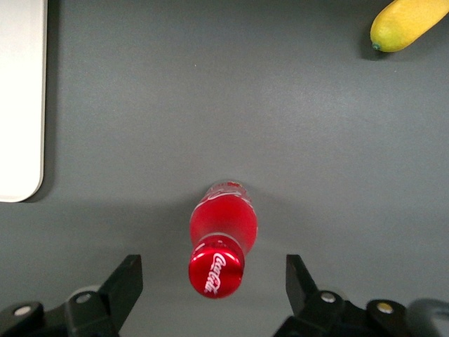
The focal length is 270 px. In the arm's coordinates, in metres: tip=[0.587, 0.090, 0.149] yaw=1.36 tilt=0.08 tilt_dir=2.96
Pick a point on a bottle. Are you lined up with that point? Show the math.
Bottle: at (223, 220)
Where the gripper would land: (210, 261)
Error right in the picture ≈ 0.007 m
Error up in the picture ≈ 0.020 m
Picture right, in the arm's axes = (cos(yaw), sin(yaw)) = (cos(1.36), sin(1.36)) = (0.209, 0.978)
Picture up, in the arm's axes = (-sin(yaw), cos(yaw)) = (-0.978, 0.209)
Move = error right × picture right + error up × picture up = 0.007 × (0.209, 0.978) + 0.020 × (-0.978, 0.209) = (-0.018, 0.011) m
New position = tip + move = (0.587, 0.090) + (-0.018, 0.011) = (0.569, 0.101) m
Distance to move = √((-0.018)² + 0.011²) = 0.021 m
Lined up (within 0.02 m)? 0.021 ≥ 0.02, so no
